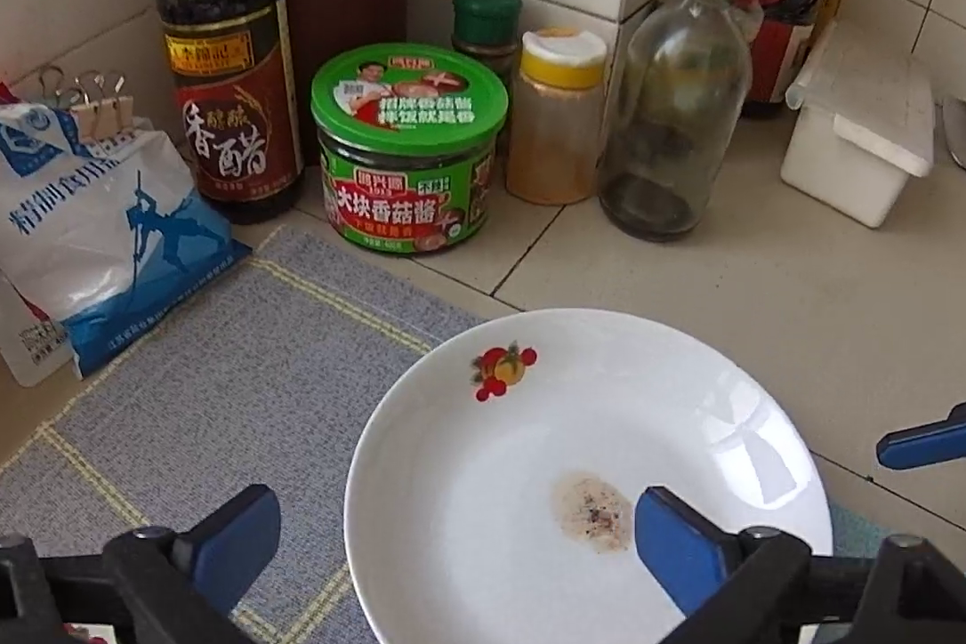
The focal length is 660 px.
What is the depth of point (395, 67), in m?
0.345
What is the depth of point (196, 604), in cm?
7.6
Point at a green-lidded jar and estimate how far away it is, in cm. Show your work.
Position in the image: (409, 120)
Edges: (318, 132), (491, 165)
Span in the image = sqrt((491 - 318)^2 + (165 - 132)^2) = 176 px
Physical span: about 9.1 cm
Depth = focal length * physical span / span in the image = 660 * 9.1 / 176 = 34.1 cm
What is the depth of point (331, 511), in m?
0.260
